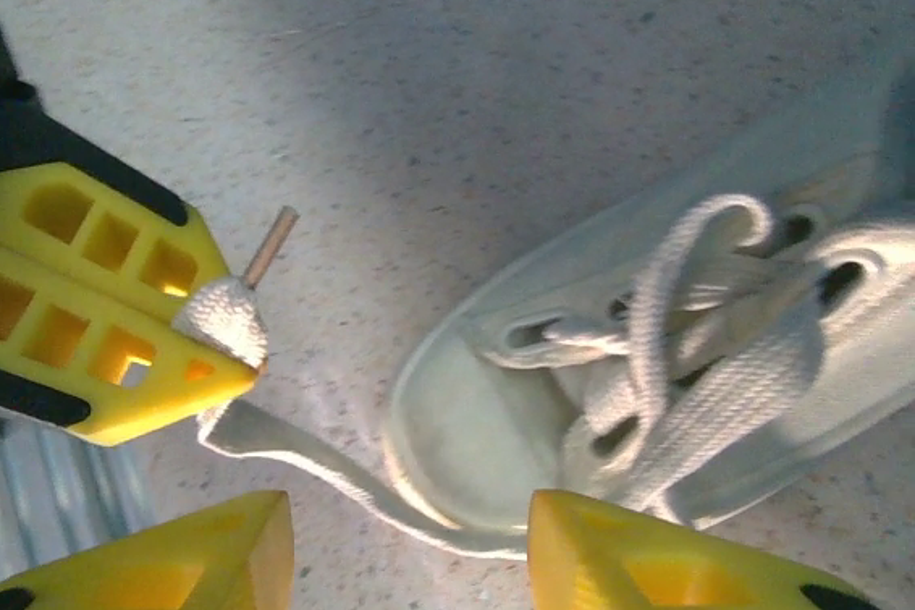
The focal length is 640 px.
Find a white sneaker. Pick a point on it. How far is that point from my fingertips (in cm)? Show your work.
Where the fingertips would meet: at (409, 521), depth ≈ 9.3 cm
White sneaker: at (665, 361), depth ≈ 14.9 cm
Forward = object depth − fingertip depth = 14.9 − 9.3 = 5.6 cm
Right of the fingertips ≈ 6.1 cm
Down from the fingertips ≈ -1.7 cm
Total distance = √(forward² + right² + down²) = √(5.6² + 6.1² + (-1.7)²) = 8.5 cm
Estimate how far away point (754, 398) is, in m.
0.133
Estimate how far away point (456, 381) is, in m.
0.192
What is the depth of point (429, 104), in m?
0.271
